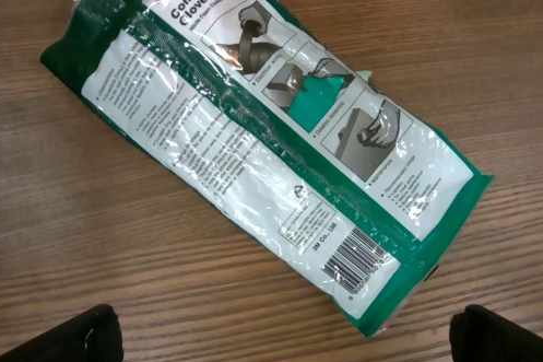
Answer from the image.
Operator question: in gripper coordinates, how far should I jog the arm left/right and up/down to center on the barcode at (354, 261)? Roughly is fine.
Right 41 mm, down 67 mm

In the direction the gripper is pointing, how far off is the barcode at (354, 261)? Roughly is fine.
Approximately 119 mm

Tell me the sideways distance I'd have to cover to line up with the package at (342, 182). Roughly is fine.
Right 32 mm

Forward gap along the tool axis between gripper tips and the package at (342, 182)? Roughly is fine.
Approximately 135 mm

